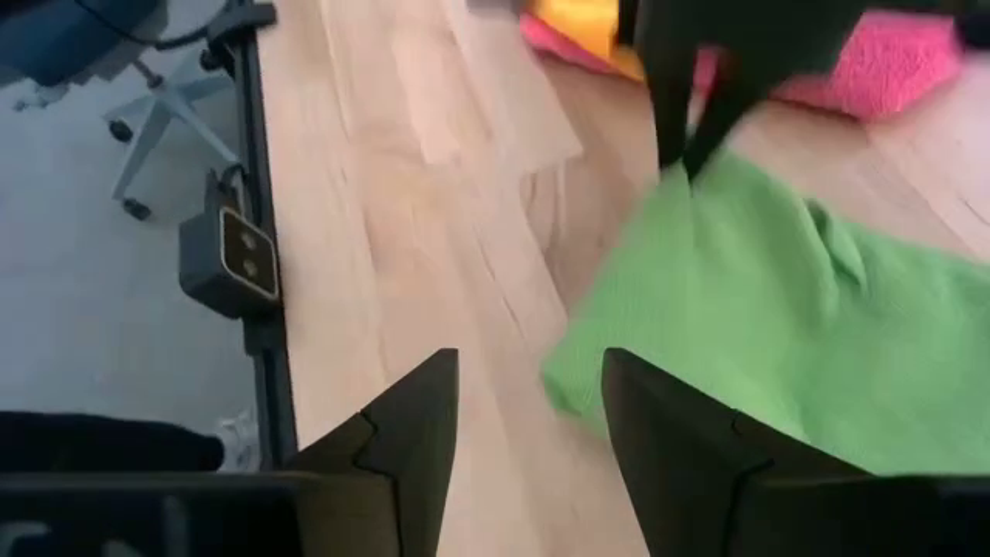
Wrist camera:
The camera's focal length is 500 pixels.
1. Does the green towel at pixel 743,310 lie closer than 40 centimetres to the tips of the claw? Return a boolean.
True
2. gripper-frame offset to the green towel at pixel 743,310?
Right 10.7 centimetres, down 3.9 centimetres, forward 11.8 centimetres
